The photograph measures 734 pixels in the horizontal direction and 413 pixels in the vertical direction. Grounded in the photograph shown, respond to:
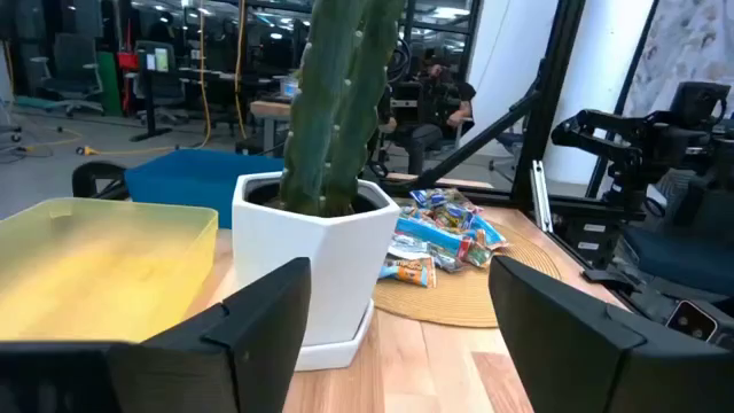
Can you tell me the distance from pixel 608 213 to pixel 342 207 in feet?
2.393

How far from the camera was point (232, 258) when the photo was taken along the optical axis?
1.586 ft

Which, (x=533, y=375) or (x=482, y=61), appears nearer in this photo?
(x=533, y=375)

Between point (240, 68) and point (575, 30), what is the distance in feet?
13.434

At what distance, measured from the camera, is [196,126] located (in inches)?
187.71

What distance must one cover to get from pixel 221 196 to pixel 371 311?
0.956 feet

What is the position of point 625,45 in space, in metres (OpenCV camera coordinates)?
(1.949, -1.252, 2.794)

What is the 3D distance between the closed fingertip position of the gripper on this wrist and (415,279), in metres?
0.365

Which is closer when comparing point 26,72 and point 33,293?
point 33,293

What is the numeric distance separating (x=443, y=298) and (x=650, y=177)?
0.631 m

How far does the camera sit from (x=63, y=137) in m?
3.792

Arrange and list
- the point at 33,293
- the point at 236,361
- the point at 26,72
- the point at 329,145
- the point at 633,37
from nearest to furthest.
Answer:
the point at 236,361, the point at 329,145, the point at 33,293, the point at 633,37, the point at 26,72

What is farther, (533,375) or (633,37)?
(633,37)

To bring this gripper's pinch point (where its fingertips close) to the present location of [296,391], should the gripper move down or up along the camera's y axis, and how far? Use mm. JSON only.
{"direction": "down", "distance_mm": 129}

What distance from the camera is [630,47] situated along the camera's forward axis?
2780 millimetres

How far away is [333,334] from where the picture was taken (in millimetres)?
318

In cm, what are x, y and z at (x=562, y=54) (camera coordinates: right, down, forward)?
(36.3, -29.2, 69.2)

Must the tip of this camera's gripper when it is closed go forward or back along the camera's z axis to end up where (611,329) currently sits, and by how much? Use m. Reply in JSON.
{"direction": "back", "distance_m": 0.046}

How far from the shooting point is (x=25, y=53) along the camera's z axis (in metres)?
3.944

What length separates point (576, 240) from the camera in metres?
0.820

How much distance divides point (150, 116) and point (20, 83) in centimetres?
126.0

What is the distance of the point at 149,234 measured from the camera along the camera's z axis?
1.472 feet

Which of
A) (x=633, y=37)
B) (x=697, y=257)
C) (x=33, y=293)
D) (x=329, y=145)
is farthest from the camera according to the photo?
(x=633, y=37)

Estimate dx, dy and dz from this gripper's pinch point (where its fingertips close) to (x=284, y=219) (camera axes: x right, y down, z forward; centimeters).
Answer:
(-7.1, -1.2, 15.9)

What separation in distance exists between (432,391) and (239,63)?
4.457 metres

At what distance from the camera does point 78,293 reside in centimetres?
37.8

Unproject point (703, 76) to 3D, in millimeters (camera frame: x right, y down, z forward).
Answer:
(1956, -782, 2152)
